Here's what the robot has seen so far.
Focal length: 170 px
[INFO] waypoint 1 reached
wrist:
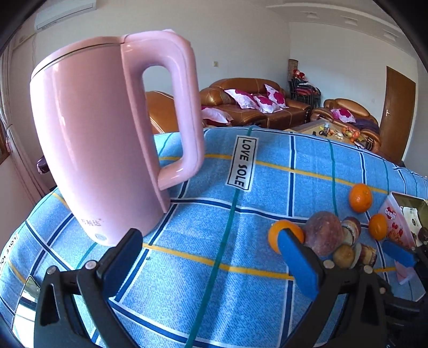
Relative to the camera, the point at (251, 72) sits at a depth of 100 inches.
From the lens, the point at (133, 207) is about 6 inches away.
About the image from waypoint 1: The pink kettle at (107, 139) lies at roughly 4 inches from the camera.
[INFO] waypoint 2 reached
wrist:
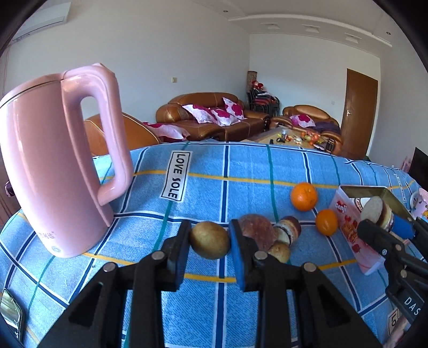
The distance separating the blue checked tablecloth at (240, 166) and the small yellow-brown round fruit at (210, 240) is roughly 8 inches.
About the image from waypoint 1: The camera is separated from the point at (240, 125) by 67 inches.
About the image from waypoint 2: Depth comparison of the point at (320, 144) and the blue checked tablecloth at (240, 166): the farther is the point at (320, 144).
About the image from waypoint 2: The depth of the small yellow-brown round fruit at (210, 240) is 4 inches.
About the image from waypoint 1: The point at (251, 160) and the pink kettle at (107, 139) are 8 inches apart.
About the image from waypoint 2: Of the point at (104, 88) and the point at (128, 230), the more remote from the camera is the point at (128, 230).
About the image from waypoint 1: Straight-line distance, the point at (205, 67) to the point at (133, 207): 101 inches.
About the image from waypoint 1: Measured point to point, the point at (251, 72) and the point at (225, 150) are 125 inches apart.
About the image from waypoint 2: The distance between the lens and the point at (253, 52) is 130 inches.
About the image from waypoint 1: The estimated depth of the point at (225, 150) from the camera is 10 inches.
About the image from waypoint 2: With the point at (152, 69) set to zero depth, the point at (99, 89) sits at -68 inches.
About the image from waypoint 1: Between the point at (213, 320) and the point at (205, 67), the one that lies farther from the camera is the point at (205, 67).
